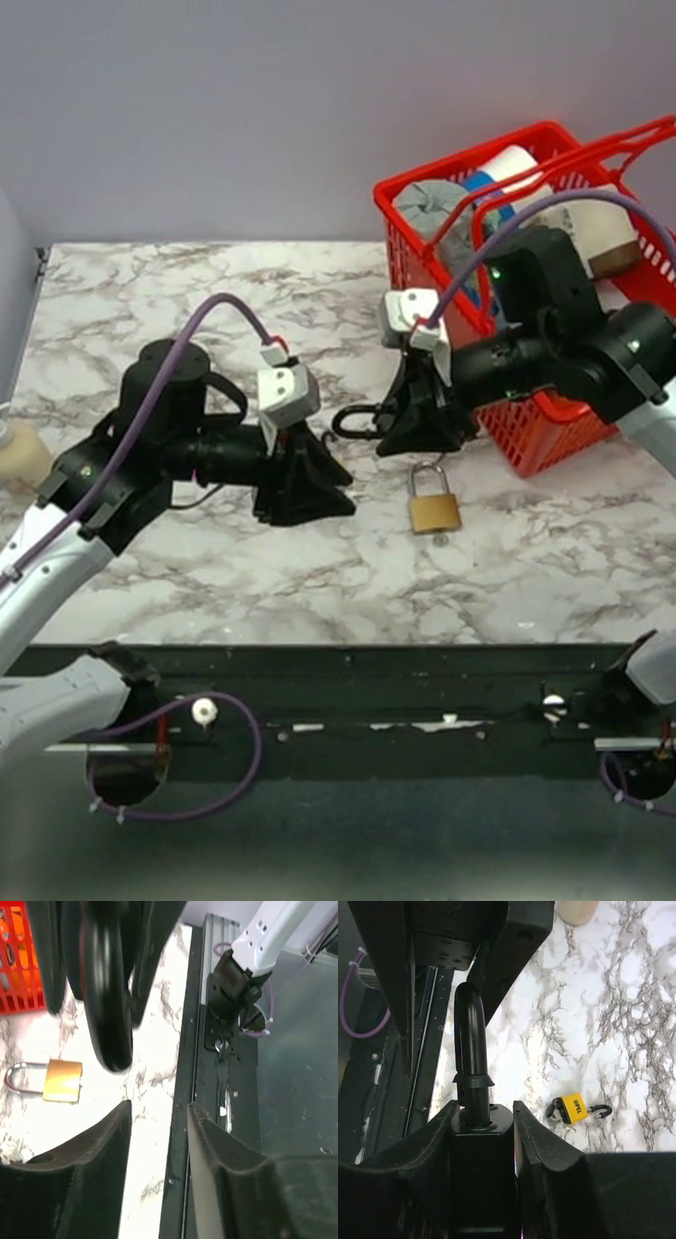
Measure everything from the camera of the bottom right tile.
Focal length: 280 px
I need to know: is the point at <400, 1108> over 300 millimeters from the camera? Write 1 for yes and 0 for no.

1

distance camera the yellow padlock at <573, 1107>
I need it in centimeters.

45.5 centimeters.

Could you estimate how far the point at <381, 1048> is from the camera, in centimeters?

49.5 centimeters.

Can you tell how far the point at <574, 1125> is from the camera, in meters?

0.476 meters.

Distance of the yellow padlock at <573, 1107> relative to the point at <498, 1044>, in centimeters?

17.3 centimeters.

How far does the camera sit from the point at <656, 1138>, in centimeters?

47.6 centimeters.

